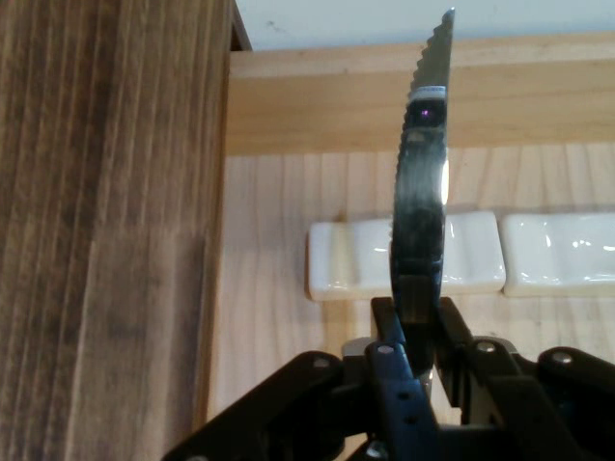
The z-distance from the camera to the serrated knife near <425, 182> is 15 cm.
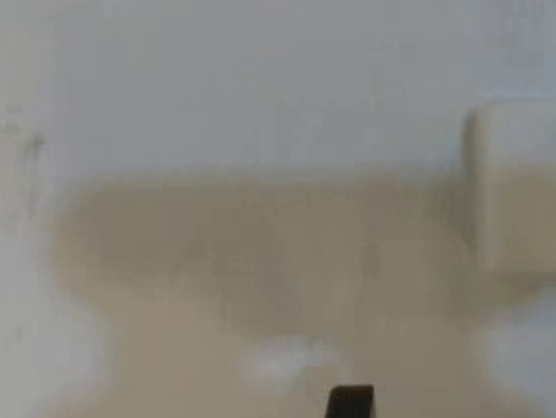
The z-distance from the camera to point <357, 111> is 23 cm.
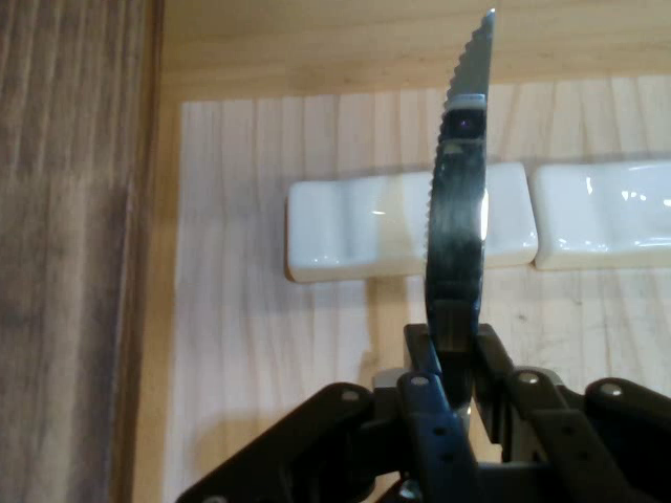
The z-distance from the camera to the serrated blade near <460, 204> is 16 cm.
